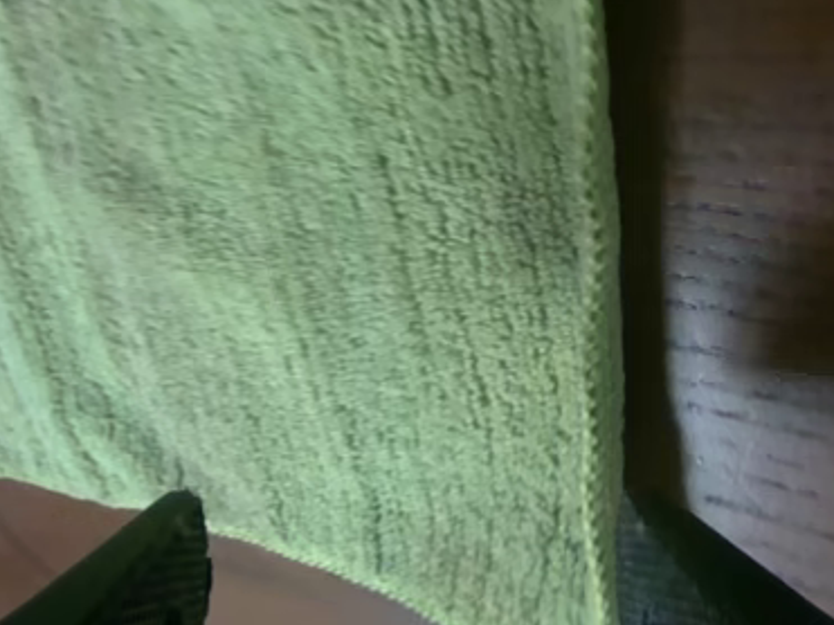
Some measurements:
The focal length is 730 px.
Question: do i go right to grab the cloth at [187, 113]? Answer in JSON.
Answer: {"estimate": false}

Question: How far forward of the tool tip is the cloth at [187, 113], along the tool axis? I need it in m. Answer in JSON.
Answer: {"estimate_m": 0.070}

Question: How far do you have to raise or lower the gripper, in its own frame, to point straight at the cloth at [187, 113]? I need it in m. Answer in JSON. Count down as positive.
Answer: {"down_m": -0.042}

